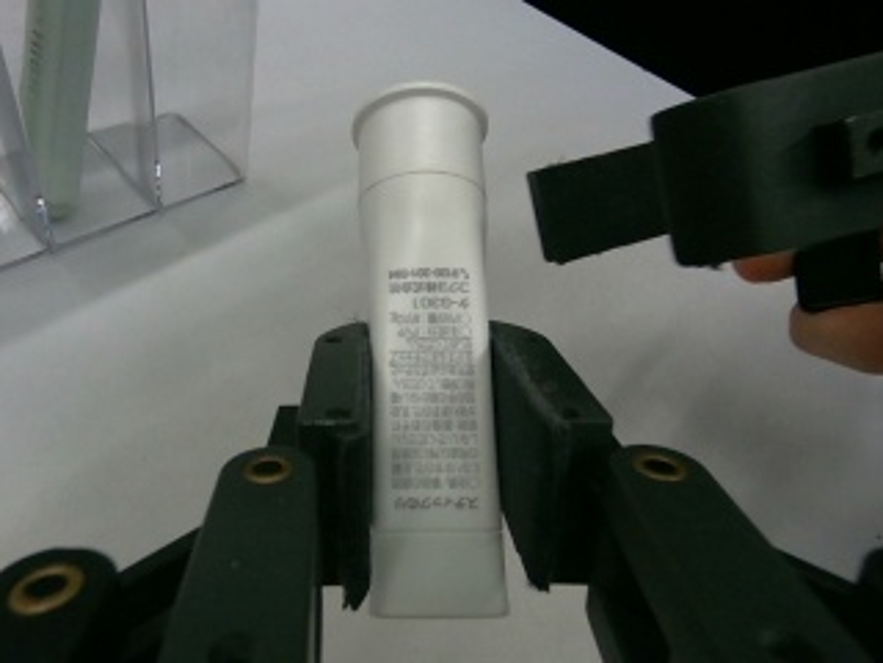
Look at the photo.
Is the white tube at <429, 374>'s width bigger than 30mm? no
